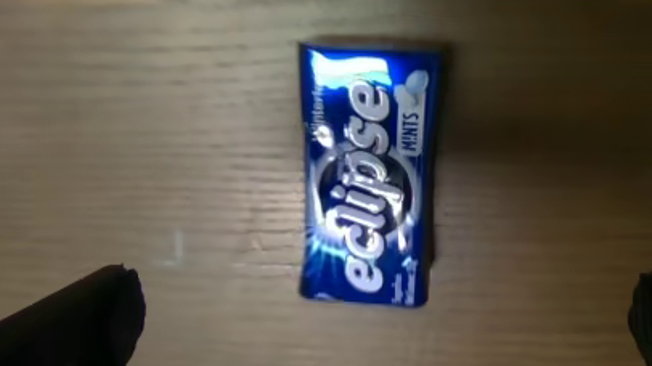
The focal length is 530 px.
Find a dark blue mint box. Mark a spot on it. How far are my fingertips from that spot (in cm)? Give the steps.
Where the fingertips would meet: pixel (393, 271), depth ≈ 9.9 cm
Dark blue mint box: pixel (368, 87), depth ≈ 14.1 cm
Ahead = object depth - fingertip depth = 14.1 - 9.9 = 4.2 cm
Right of the fingertips ≈ -0.7 cm
Down from the fingertips ≈ -3.6 cm
Total distance = √(ahead² + right² + down²) = √(4.2² + (-0.7)² + (-3.6)²) = 5.6 cm
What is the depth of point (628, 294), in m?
0.173
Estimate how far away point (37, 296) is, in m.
0.184
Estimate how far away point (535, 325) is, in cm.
17.7
